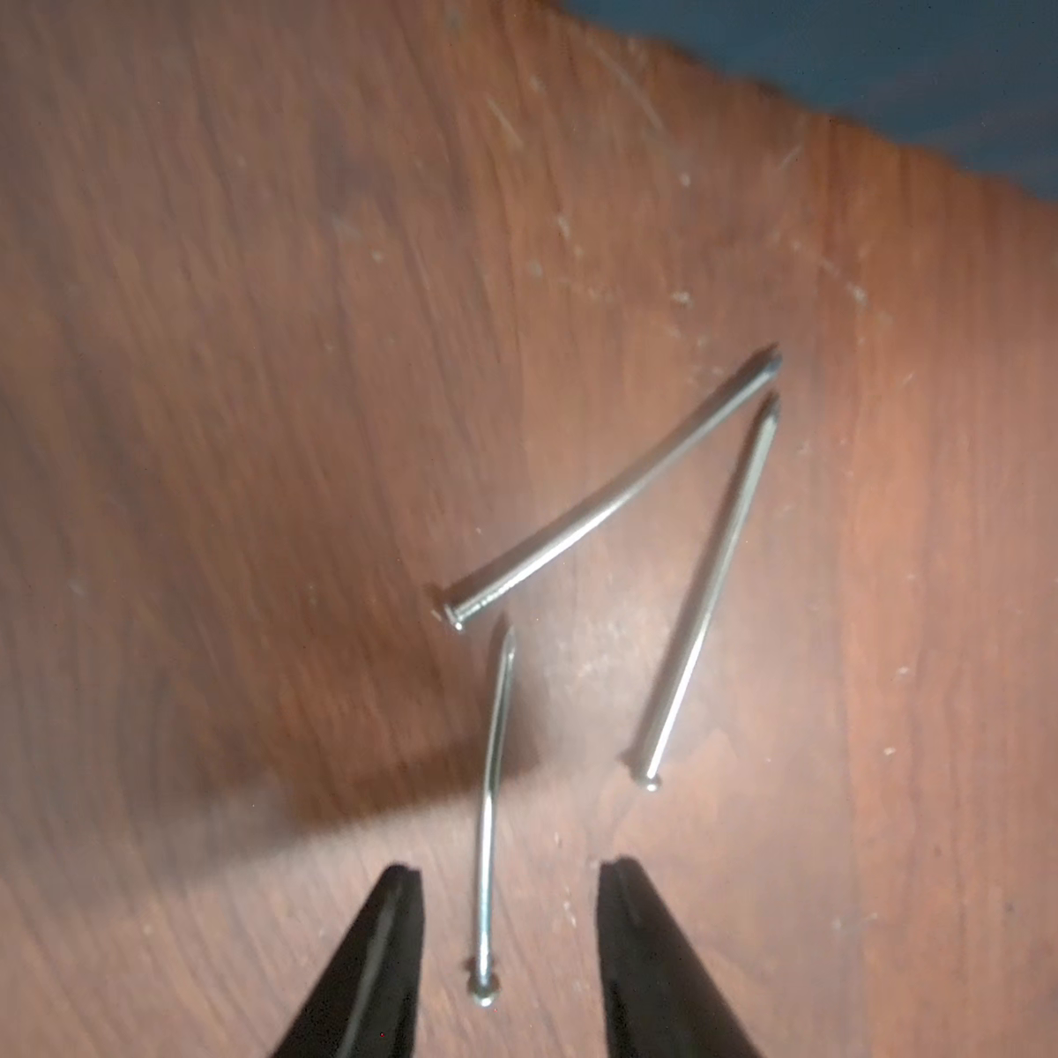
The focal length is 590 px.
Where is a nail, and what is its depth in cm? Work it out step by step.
Position in the image: (514, 567)
Endpoints: (444, 617), (781, 360)
Size in the image = √((781 − 444)² + (617 − 360)²) = 424 px
True size ≈ 7.4 cm
Depth = focal length × true size ÷ size in the image = 590 × 7.4 ÷ 424 = 10.3 cm
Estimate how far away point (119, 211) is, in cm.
8.3
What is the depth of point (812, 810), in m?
0.133
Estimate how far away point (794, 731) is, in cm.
12.7
